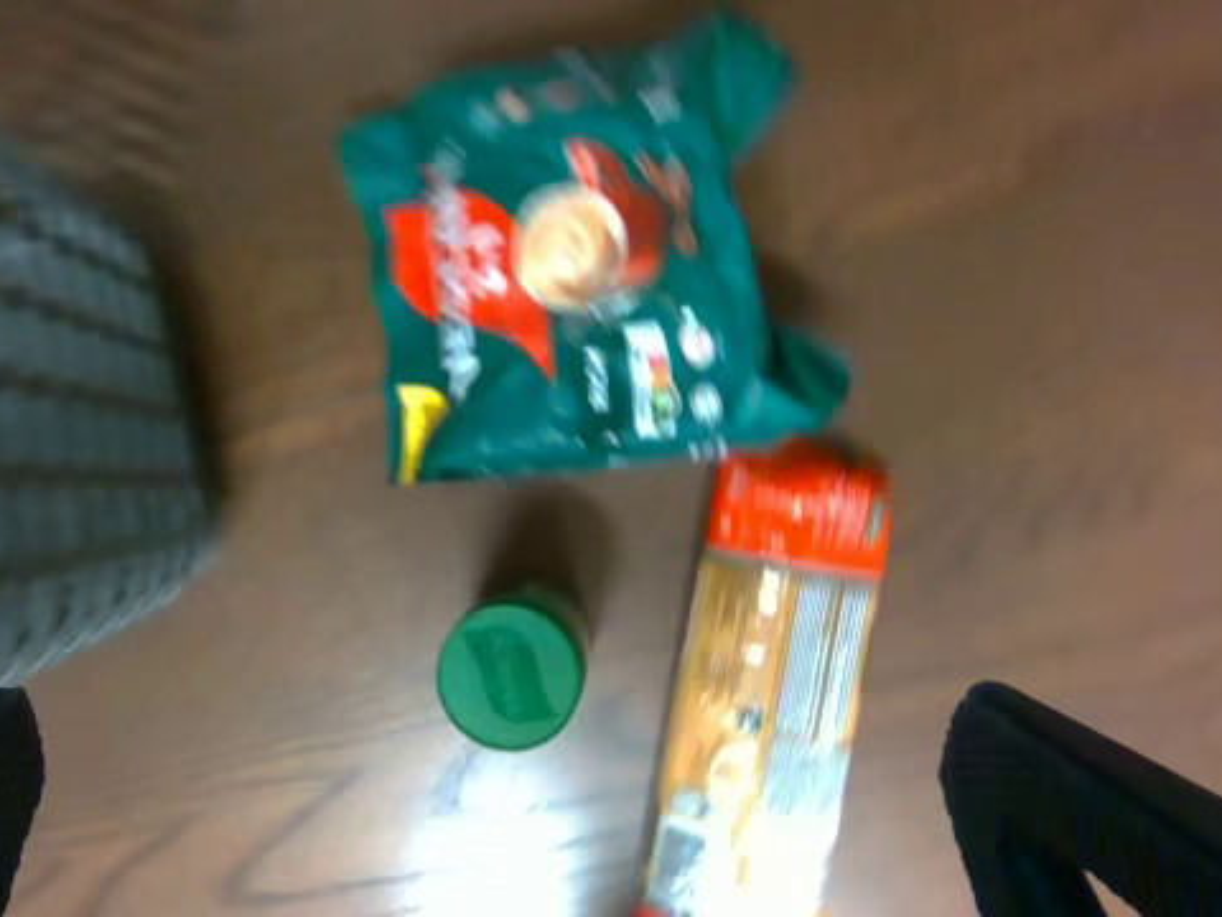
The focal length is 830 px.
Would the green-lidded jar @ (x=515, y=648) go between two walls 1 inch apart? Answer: Nope.
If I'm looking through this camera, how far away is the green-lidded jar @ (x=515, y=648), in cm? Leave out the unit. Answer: 36.8
